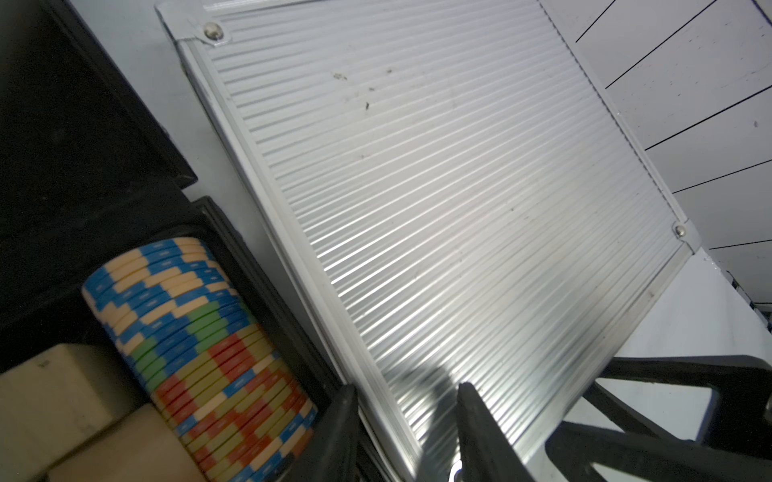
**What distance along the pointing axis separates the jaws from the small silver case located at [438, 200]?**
Approx. 37 millimeters

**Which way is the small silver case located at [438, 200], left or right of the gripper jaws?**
Right

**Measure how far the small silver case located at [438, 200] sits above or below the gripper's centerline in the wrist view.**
Up 54 millimeters

